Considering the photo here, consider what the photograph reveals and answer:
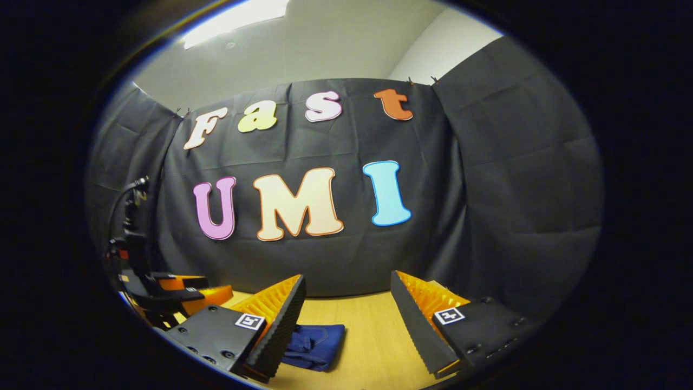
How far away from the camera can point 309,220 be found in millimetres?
651

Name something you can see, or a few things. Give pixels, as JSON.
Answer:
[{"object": "jeans", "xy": [316, 344]}]

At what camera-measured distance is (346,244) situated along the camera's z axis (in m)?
0.647

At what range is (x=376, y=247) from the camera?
2.149ft

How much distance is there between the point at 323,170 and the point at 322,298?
62.6 centimetres

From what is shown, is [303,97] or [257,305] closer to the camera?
[257,305]

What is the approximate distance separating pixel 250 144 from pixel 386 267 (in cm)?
88.3

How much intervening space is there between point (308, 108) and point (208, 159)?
0.620 m

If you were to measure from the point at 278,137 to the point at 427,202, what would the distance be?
2.536 feet

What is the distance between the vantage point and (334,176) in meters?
0.705

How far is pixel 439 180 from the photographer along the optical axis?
0.764m

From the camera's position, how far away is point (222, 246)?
0.595m

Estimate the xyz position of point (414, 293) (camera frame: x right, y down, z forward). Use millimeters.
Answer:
(47, 76, 98)

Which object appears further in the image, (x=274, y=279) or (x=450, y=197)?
(x=450, y=197)

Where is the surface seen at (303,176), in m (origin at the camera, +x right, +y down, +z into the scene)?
(-0.182, -0.104, 0.691)

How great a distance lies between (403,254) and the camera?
664 millimetres

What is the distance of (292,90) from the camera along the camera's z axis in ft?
2.685

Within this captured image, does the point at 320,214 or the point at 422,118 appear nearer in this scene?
the point at 320,214
